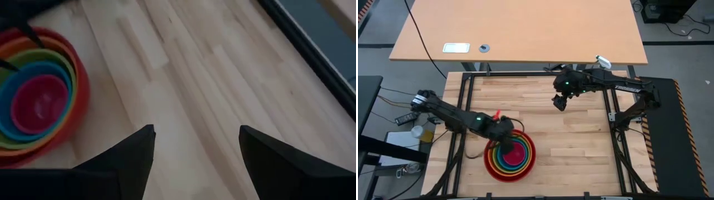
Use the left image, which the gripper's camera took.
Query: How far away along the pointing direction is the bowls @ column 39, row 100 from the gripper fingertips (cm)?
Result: 26.7 cm from the fingertips.
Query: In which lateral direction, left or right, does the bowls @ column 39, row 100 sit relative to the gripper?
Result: Left, I think.
